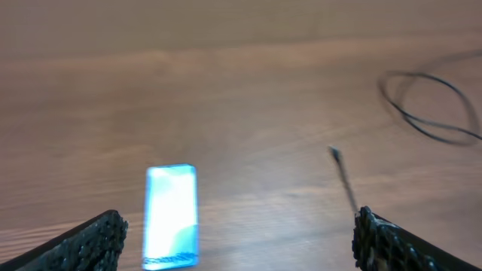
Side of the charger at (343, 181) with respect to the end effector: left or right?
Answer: Right.
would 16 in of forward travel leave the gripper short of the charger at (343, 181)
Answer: no
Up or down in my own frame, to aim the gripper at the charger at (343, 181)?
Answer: Down.
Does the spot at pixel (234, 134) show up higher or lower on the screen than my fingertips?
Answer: Higher.
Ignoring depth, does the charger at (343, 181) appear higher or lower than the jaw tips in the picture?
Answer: Higher.
